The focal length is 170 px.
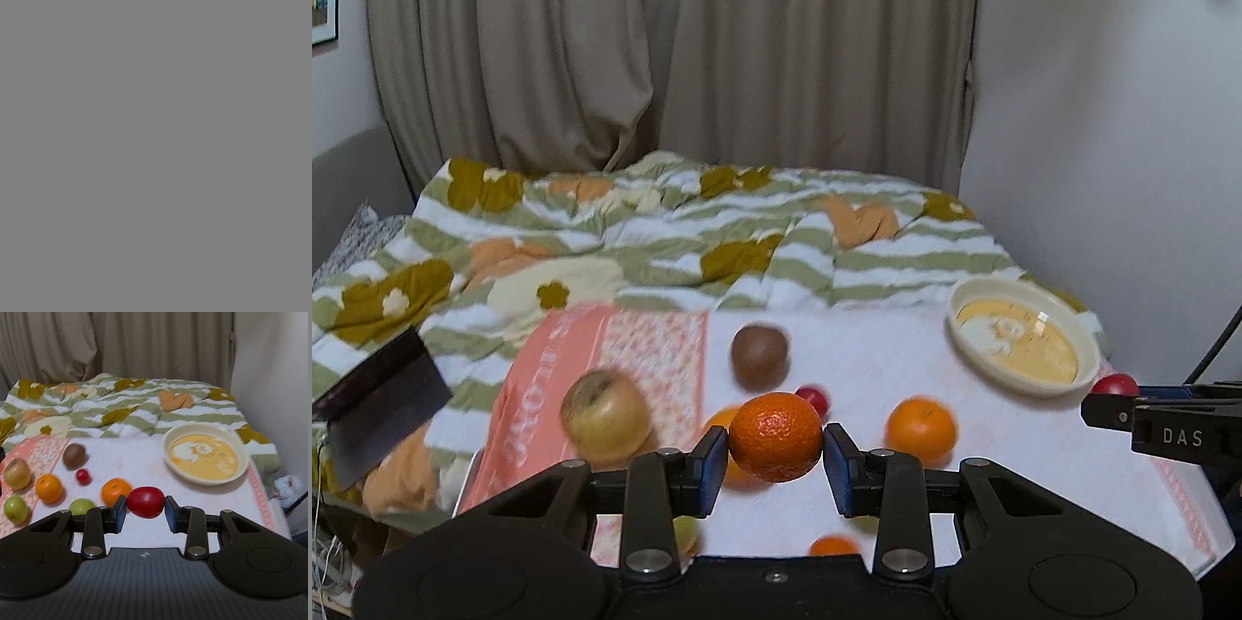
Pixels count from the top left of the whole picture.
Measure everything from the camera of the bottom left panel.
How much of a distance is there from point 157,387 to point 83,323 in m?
0.78

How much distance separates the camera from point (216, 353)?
120.1cm

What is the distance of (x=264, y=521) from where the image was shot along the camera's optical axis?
273mm

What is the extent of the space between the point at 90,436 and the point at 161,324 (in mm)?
1049

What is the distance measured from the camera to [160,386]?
43.52 inches

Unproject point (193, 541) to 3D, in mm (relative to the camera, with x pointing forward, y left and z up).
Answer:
(66, -16, -31)

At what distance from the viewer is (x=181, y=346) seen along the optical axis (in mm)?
1180

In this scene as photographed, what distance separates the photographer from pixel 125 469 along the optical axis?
1.239 ft

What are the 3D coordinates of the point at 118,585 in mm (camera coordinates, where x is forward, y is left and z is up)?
(42, 10, -35)

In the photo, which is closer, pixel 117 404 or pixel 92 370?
pixel 117 404

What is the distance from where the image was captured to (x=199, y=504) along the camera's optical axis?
12.49 inches

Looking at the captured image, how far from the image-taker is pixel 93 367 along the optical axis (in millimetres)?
1257

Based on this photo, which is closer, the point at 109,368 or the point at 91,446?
the point at 91,446

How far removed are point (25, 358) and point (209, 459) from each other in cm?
171.3

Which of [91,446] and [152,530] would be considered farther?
[91,446]

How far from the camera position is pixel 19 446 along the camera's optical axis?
42.2 cm

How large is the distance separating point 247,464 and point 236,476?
0.05 metres

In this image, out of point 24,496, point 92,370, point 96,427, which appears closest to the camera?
point 24,496

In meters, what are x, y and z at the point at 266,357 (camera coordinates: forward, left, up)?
(0.714, -0.663, 0.608)

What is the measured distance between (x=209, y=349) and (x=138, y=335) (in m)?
0.60

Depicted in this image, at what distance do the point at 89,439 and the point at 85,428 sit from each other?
40.0cm

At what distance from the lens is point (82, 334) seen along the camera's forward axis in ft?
3.23

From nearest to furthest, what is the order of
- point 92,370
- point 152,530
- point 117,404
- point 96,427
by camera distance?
point 152,530 < point 96,427 < point 117,404 < point 92,370
